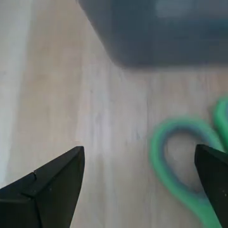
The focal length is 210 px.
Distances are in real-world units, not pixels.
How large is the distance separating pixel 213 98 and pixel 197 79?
16mm

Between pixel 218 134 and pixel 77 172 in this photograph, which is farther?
pixel 218 134

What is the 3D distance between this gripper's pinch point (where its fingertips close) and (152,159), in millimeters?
20

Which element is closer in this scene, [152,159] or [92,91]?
[152,159]

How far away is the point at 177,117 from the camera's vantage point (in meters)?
0.13

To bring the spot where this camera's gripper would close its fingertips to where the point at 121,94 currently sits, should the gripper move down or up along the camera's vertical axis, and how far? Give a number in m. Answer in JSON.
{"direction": "up", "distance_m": 0.033}

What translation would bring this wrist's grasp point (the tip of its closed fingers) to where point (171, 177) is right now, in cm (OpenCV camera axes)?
(2.0, 1.7, 1.0)

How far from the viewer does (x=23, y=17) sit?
17.7 cm

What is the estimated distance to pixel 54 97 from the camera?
5.88 inches

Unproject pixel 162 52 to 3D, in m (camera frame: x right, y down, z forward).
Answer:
(0.033, -0.041, 0.139)

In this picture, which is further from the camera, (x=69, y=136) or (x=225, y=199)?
(x=69, y=136)

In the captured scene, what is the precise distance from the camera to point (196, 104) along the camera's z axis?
0.425 ft

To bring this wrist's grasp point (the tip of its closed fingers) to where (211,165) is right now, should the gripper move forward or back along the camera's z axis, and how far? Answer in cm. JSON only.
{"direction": "back", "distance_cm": 2.0}

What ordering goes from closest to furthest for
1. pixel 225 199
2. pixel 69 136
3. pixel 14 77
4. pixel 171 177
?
1. pixel 225 199
2. pixel 171 177
3. pixel 69 136
4. pixel 14 77

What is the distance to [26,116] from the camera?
0.15 meters

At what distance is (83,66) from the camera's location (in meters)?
0.15

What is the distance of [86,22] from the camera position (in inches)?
6.45

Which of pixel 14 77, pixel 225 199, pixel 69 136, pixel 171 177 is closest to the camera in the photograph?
pixel 225 199

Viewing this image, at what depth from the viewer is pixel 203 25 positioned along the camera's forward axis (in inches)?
5.61

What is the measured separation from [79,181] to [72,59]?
0.312 feet

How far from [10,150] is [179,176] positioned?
0.11 m

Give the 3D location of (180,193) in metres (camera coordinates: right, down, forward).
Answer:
(0.038, 0.045, 0.115)

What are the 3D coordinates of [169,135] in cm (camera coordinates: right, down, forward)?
(3.5, 1.3, 12.7)

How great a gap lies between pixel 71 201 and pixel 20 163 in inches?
2.72

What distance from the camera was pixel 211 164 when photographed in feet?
0.29

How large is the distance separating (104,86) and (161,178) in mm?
71

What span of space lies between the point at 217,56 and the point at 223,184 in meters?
0.09
